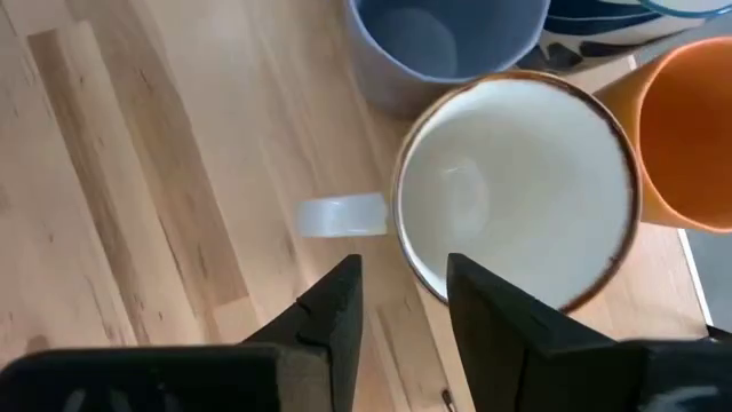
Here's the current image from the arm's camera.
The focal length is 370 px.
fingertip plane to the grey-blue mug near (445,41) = 174 millimeters.
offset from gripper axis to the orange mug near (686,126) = Right by 169 millimeters; up by 24 millimeters.
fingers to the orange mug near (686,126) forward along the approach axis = 118 millimeters.
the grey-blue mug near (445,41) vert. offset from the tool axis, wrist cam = Up by 72 millimeters.
